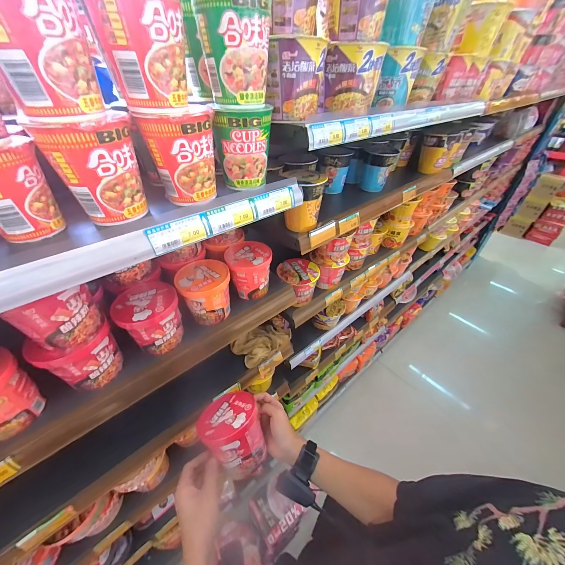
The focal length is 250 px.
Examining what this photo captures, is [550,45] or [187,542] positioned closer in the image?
[187,542]

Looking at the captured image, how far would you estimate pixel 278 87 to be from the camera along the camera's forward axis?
0.411m

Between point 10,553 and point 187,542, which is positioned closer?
point 187,542

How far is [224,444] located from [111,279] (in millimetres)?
389

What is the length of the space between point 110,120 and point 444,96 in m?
0.866

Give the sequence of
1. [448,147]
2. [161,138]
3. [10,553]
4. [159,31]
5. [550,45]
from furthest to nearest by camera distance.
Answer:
[550,45] > [448,147] > [10,553] > [161,138] > [159,31]

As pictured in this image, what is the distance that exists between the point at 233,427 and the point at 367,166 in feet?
2.603

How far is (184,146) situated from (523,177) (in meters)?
2.799

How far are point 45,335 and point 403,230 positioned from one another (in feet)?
3.638

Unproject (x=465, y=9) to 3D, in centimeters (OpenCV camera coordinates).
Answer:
(39.5, -59.0, 53.1)

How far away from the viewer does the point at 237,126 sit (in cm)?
38.5

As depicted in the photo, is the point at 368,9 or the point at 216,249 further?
the point at 216,249

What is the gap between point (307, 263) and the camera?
78.4 cm

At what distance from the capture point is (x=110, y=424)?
770 mm

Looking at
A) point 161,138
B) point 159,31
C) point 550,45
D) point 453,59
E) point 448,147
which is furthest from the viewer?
point 550,45

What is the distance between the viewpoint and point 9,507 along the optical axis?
0.565 metres

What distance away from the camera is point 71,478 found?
67.0cm

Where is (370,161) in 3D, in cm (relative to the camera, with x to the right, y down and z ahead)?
(27.2, -37.3, 75.9)

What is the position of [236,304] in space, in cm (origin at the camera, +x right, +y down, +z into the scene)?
(-11.8, 5.7, 63.3)

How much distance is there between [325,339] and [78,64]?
973mm

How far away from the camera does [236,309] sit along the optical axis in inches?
24.86

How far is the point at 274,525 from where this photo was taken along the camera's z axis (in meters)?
0.922

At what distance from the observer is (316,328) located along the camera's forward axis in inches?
40.89
